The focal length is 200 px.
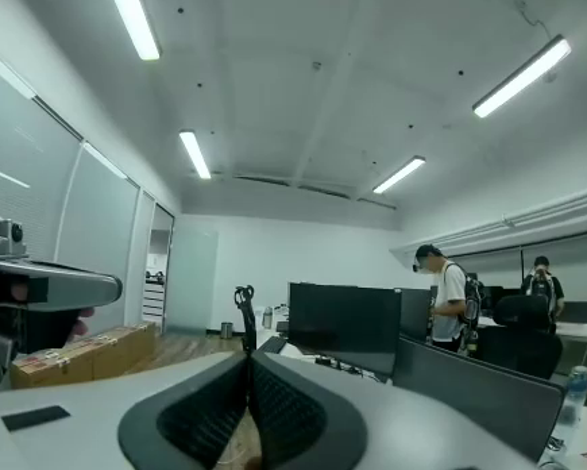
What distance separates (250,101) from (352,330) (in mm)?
2966

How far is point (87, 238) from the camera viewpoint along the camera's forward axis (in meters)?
1.38

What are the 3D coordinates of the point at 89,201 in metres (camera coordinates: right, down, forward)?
(-1.982, -0.385, 1.408)

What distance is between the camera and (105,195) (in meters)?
1.65

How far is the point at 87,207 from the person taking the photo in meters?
1.37

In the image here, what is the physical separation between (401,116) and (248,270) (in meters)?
3.58

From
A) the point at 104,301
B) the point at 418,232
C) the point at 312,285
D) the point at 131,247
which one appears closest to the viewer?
the point at 104,301

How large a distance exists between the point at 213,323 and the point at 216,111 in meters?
3.71

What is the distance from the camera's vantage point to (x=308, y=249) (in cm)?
423.1

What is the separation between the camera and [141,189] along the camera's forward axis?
238.3 cm

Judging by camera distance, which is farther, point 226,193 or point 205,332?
point 226,193

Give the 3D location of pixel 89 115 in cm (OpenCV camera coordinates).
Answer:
(-190.2, -125.6, 124.4)

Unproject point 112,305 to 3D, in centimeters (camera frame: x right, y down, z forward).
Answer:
(-212.1, 82.7, 174.2)

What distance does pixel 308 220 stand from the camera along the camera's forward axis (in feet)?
14.50

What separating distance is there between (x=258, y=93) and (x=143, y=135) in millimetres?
1728

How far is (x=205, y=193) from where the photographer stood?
412.7 cm

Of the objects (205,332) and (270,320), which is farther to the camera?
(205,332)

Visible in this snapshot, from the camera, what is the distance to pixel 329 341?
3.107 feet

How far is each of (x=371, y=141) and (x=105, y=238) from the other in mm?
3932

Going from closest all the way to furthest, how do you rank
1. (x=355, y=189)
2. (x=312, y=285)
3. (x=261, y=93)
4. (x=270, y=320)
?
(x=312, y=285), (x=270, y=320), (x=261, y=93), (x=355, y=189)

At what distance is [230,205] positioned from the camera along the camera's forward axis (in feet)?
13.69

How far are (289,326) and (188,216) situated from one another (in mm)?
3649

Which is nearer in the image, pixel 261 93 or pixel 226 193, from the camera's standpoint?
pixel 261 93
